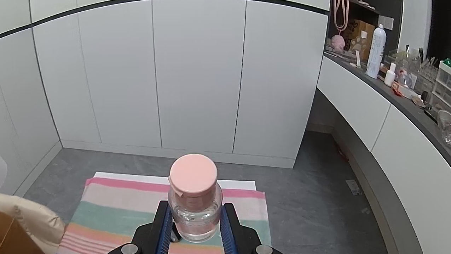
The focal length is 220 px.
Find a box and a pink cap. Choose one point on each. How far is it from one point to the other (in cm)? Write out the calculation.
Box: pixel (352, 33), depth ≈ 103.0 cm
Pink cap: pixel (193, 173), depth ≈ 9.2 cm
Offset in the image plane ≈ 136.9 cm
Depth offset = 103.0 − 9.2 = 93.8 cm
Total distance = √(offset in the image plane² + depth offset²) = √(136.9² + 93.8²) = 166.0 cm
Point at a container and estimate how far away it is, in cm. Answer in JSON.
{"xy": [195, 192], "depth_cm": 8.6}
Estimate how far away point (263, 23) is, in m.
0.90
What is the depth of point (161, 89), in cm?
119.8
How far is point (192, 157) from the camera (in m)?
0.10
